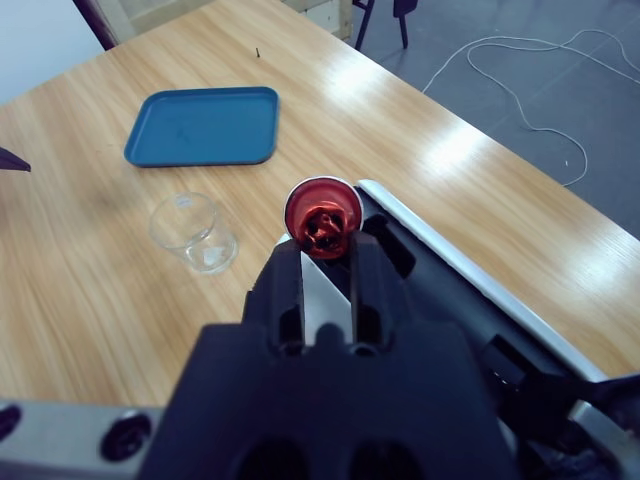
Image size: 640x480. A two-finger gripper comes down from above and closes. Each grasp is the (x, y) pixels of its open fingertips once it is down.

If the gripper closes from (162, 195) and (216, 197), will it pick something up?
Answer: No

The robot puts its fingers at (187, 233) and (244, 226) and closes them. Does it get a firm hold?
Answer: Yes

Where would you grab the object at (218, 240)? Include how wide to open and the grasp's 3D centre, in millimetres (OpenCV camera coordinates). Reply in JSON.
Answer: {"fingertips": [[164, 257], [230, 212]], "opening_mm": 90, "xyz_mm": [-152, -23, 349]}

